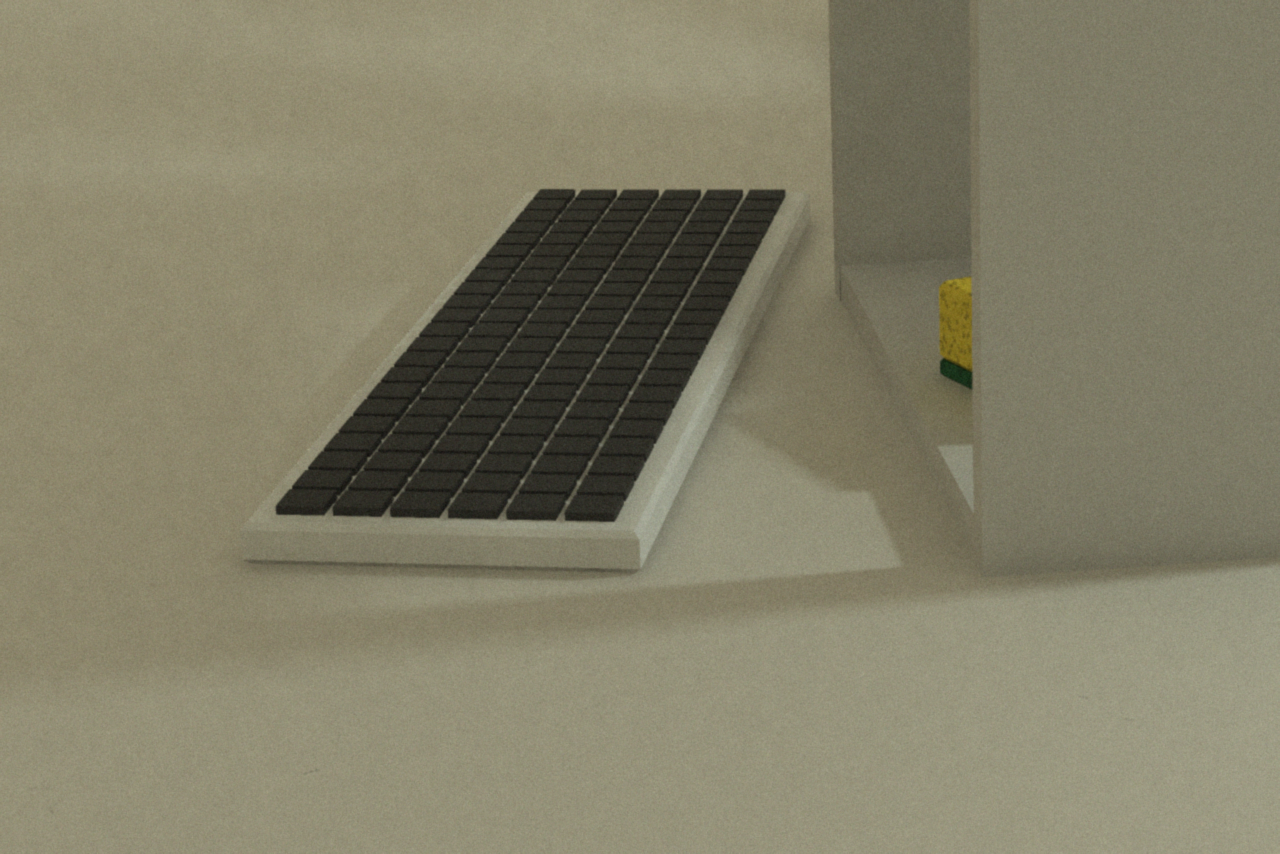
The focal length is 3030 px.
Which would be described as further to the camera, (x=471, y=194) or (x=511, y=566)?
(x=471, y=194)

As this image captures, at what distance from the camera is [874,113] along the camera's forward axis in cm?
120.7

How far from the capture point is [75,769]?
82.8 cm

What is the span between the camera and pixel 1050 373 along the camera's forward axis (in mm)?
915

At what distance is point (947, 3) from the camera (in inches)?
47.07

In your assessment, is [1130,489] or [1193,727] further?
[1130,489]

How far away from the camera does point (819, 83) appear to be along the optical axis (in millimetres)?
1629

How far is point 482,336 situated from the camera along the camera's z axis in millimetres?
1147

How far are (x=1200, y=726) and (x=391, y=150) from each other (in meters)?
0.782

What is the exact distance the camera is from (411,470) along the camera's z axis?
1005mm

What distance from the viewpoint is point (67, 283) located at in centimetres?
130.7

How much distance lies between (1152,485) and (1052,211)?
0.094 meters

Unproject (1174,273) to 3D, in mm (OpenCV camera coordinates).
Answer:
(160, -46, 908)

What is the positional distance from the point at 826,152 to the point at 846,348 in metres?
0.326

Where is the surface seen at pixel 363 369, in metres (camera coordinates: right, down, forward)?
(-0.107, -0.022, 1.169)

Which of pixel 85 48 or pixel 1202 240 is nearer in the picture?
pixel 1202 240

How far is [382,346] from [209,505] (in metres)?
0.185
